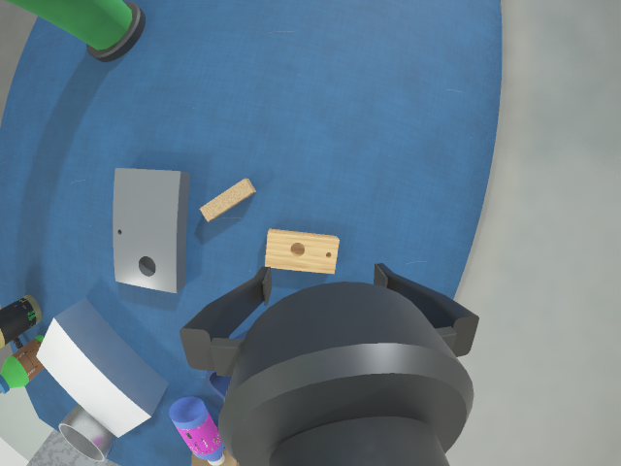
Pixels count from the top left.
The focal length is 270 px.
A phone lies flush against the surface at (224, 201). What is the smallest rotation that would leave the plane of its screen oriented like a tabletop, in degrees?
0 degrees
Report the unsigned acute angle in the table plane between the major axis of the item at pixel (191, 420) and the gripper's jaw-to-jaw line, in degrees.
83 degrees
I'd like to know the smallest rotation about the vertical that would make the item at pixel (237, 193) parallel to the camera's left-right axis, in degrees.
31 degrees
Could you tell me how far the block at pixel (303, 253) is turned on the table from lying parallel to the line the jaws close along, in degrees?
8 degrees
